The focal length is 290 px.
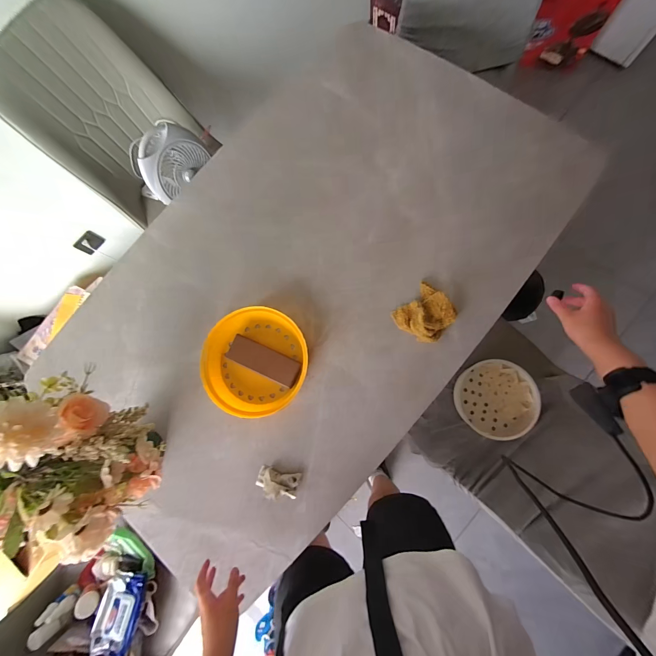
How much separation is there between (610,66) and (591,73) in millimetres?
94

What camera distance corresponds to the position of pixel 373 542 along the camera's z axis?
20.88 inches

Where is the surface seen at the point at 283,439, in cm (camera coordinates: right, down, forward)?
(-9.4, 23.5, 61.4)

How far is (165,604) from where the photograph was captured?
79.1 cm

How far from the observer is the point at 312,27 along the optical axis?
1323 millimetres

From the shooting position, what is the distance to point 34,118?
2.468 feet

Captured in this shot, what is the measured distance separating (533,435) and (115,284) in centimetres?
113.0

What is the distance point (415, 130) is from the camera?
68.1cm

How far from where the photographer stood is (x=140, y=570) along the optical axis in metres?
0.78

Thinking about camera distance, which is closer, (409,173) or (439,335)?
(439,335)

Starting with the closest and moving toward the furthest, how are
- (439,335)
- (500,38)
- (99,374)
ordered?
(439,335) < (99,374) < (500,38)

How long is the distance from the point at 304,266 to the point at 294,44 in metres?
1.36

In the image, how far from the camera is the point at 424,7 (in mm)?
934

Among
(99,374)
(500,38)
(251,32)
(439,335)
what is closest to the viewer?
(439,335)

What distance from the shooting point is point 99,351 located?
669mm

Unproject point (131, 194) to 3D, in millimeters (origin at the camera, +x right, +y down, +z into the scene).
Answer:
(-681, -461, 1009)

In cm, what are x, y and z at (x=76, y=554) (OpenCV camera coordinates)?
(-27.2, 24.5, 31.4)

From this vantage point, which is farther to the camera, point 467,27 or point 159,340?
point 467,27

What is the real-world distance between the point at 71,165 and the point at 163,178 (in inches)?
10.52

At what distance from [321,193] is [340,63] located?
39.3cm

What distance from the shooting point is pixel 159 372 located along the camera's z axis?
2.179 feet

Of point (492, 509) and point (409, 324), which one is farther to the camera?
point (492, 509)

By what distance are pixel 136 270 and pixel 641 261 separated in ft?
6.17
